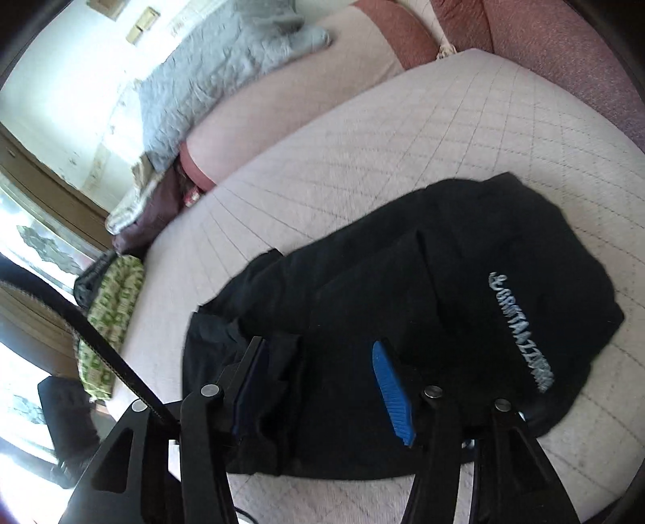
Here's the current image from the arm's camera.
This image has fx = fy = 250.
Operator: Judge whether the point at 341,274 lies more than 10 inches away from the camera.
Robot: No
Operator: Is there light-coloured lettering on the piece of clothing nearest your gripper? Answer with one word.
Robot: Yes
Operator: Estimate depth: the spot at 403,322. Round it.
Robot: 6 inches
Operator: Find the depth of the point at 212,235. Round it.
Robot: 18 inches
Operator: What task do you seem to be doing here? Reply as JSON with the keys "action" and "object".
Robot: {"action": "folding or handling", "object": "black garment"}
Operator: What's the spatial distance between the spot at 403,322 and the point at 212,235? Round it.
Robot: 17 inches
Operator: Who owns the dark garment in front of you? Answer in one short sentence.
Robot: I can't tell from the photo who owns it.
